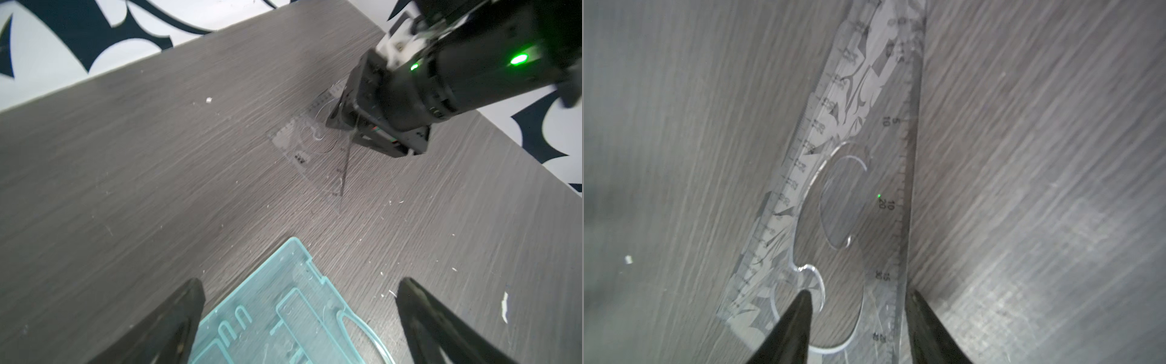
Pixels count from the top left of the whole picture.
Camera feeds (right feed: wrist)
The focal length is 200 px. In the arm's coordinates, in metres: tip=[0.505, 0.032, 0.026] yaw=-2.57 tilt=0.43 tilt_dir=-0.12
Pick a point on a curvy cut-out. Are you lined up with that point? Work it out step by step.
Curvy cut-out: pixel (845, 205)
Spot straight below the gripper: (873, 285)
Offset right in the picture ~ -0.016 m
Offset up in the picture ~ 0.039 m
Picture right, in the arm's axes = (cos(yaw), sin(yaw)) = (cos(-2.57), sin(-2.57)) = (-0.841, -0.541)
Picture up, in the arm's axes = (-sin(yaw), cos(yaw)) = (0.541, -0.841)
Move = offset right * picture right + offset up * picture up = -0.016 * (-0.841, -0.541) + 0.039 * (0.541, -0.841) = (0.035, -0.024) m
Goal = tip + move = (0.505, 0.032) + (0.035, -0.024) = (0.540, 0.008) m
Length of the move = sqrt(0.035**2 + (-0.024)**2) = 0.042 m
Lined up (within 0.02 m)? 0.042 >= 0.02, so no
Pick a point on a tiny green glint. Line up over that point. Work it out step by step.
Tiny green glint: pixel (879, 195)
Spot straight below the gripper: (873, 285)
Offset right in the picture ~ 0.001 m
Offset up in the picture ~ 0.044 m
Picture right, in the arm's axes = (cos(yaw), sin(yaw)) = (cos(-2.57), sin(-2.57)) = (-0.841, -0.541)
Picture up, in the arm's axes = (-sin(yaw), cos(yaw)) = (0.541, -0.841)
Move = offset right * picture right + offset up * picture up = 0.001 * (-0.841, -0.541) + 0.044 * (0.541, -0.841) = (0.023, -0.038) m
Goal = tip + move = (0.505, 0.032) + (0.023, -0.038) = (0.528, -0.006) m
Length of the move = sqrt(0.023**2 + (-0.038)**2) = 0.044 m
Lined up to begin with (within 0.02 m)? 0.044 >= 0.02, so no
